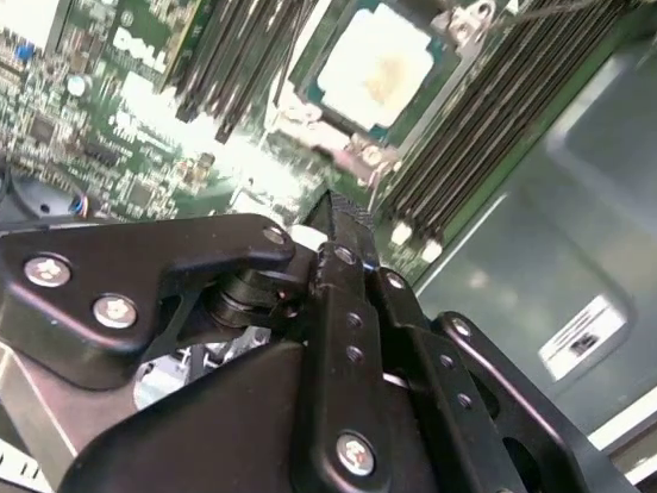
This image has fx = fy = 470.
**Question:** Does point 169,429 or the cpu located at 375,64 sit farther from the camera?
**Answer:** the cpu located at 375,64

**Question:** Is point 645,86 at a shallower depth than point 468,111? True or false?
**Answer:** true

**Question:** What distance separates point 169,429 from the cpu located at 375,64?
**Answer:** 0.199 meters

**Question:** what depth is point 254,182 at
**Answer:** 0.258 meters

